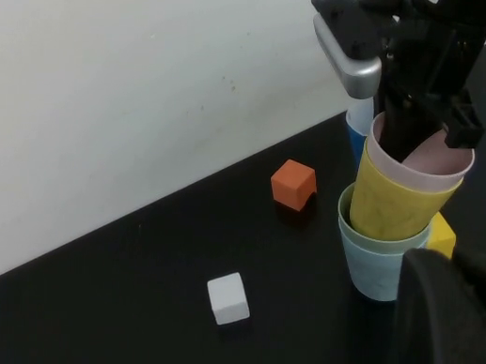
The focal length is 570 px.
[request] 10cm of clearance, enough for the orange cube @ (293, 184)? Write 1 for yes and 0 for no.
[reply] 1
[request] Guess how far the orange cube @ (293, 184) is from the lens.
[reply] That's 0.645m.
